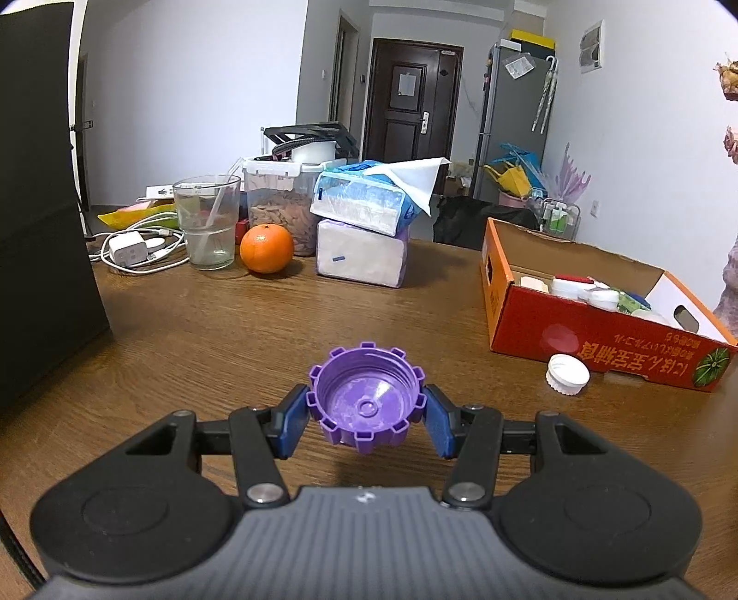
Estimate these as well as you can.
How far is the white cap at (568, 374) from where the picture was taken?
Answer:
25.7 centimetres
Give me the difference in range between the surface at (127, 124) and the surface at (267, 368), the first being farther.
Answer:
217.6 centimetres
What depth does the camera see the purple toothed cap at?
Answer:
14.8 centimetres
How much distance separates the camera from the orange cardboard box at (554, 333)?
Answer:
27.5 centimetres
